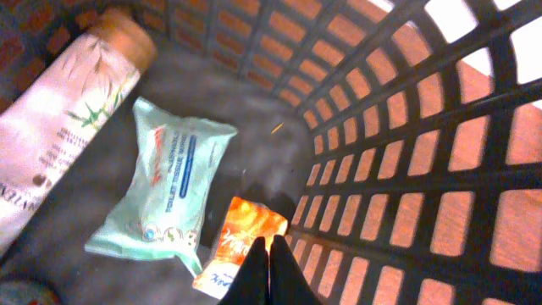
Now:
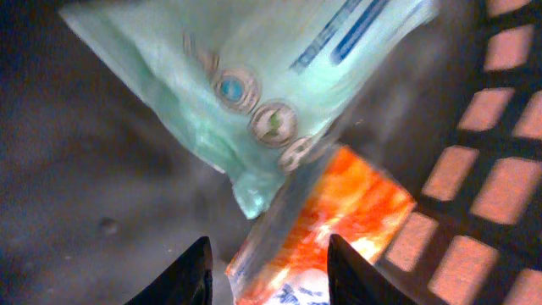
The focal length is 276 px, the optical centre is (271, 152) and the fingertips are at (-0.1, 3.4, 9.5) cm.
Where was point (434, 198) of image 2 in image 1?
[299, 226]
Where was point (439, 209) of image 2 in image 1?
[303, 232]
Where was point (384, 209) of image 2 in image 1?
[268, 225]
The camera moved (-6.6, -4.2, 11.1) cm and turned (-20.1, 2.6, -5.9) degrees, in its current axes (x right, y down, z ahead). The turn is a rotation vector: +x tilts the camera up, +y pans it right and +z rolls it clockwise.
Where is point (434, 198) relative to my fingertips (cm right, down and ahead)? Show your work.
Same point in image 1: (299, 226)
Lens distortion: small
With the camera's turn undone = (299, 226) rotated by (20.1, -2.6, 5.9) degrees = (283, 129)
Disparity in x = 283 - 434 = -151 px
Pixels from centre = 283 - 271 = 12 px
Depth = (focal length * move right - pixels from centre * move ahead) / disparity = (276 * (-6.6) - 12 * 11.1) / (-151) = (-1821.6 - 133.2) / (-151) = -1954.8 / (-151) = 12.9 cm
Right of the camera = (x - centre x) * depth / focal length = (434 - 271) * 12.9 / 276 = 7.6 cm
Down from the camera = (y - centre y) * depth / focal length = (198 - 152) * 12.9 / 276 = 2.1 cm
Offset = (right, down, depth) - fingertips = (7.6, 2.1, 12.9) - (-0.1, 3.4, 9.5) = (7.7, -1.3, 3.4) cm
Between the fingers? no
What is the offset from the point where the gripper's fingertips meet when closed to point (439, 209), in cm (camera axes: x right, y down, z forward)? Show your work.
Same point in image 1: (303, 232)
Lens distortion: small
With the camera's turn undone = (303, 232) rotated by (20.1, -2.6, 5.9) degrees = (286, 135)
Disparity in x = 286 - 439 = -153 px
Pixels from centre = 286 - 271 = 15 px
Depth = (focal length * move right - pixels from centre * move ahead) / disparity = (276 * (-6.6) - 15 * 11.1) / (-153) = (-1821.6 - 166.5) / (-153) = -1988.1 / (-153) = 13.0 cm
Right of the camera = (x - centre x) * depth / focal length = (439 - 271) * 13.0 / 276 = 7.9 cm
Down from the camera = (y - centre y) * depth / focal length = (209 - 152) * 13.0 / 276 = 2.7 cm
Offset = (right, down, depth) - fingertips = (7.9, 2.7, 13.0) - (-0.1, 3.4, 9.5) = (8.0, -0.7, 3.5) cm
Between the fingers? no
